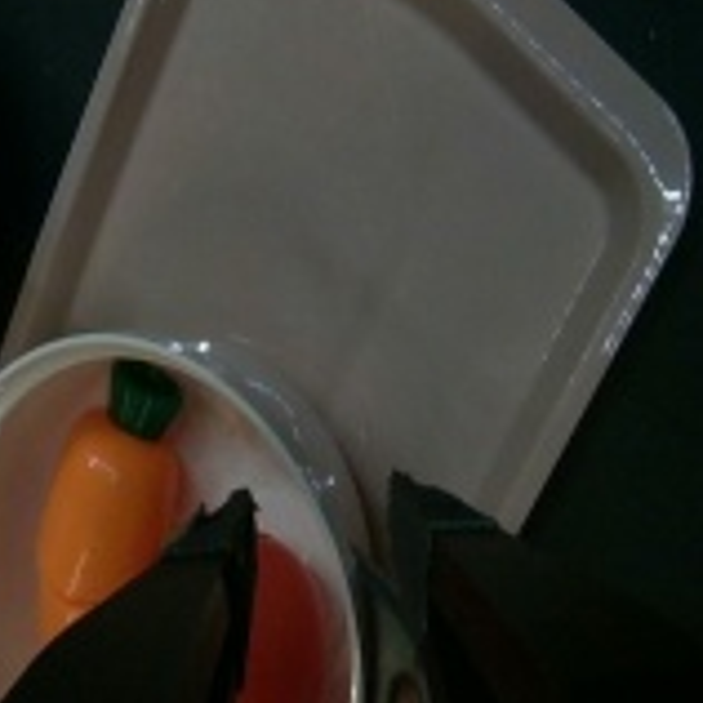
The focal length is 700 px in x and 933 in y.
Query: I want to know how far the orange carrot near [100, 522] is from the camera.
[A] 0.05 m
[B] 0.09 m
[C] 0.17 m
Result: C
Query: Range to the spot at pixel [585, 353]?
[A] 0.19 m
[B] 0.30 m
Result: A
Query: Looking at this photo, what's the depth of the spot at pixel [616, 113]?
[A] 0.44 m
[B] 0.18 m
[C] 0.28 m
[D] 0.12 m
Result: B
Query: Find the depth of the pink tray near [384, 184].
[A] 0.48 m
[B] 0.19 m
[C] 0.12 m
[D] 0.30 m
Result: B
Query: What is the depth value of the spot at pixel [438, 438]?
[A] 0.38 m
[B] 1.44 m
[C] 0.74 m
[D] 0.19 m
Result: D
Query: How far away does the spot at pixel [211, 251] sit from the point where this was shot?
[A] 0.31 m
[B] 0.20 m
Result: B
Query: What distance is the spot at pixel [109, 295] from the camera at?
[A] 0.94 m
[B] 0.56 m
[C] 0.34 m
[D] 0.20 m
Result: D
